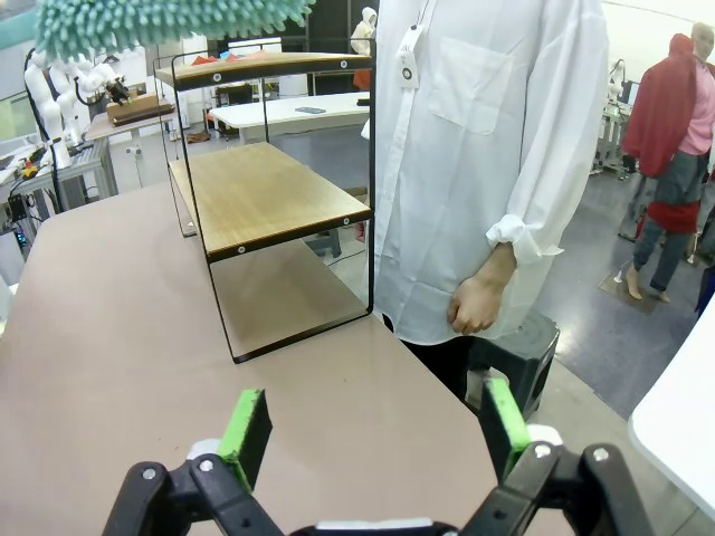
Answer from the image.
[request] distance camera the person seen at (480, 168)
1: 36 centimetres 2: 54 centimetres
[reply] 2: 54 centimetres
[request] From this vantage point, how far off is the surface at (629, 284)?
1: 366 centimetres 2: 194 centimetres
[reply] 2: 194 centimetres
[request] how far is it the surface at (491, 307) to the person seen at (480, 168)
1: 35 centimetres 2: 102 centimetres 3: 60 centimetres 4: 21 centimetres
[reply] 4: 21 centimetres
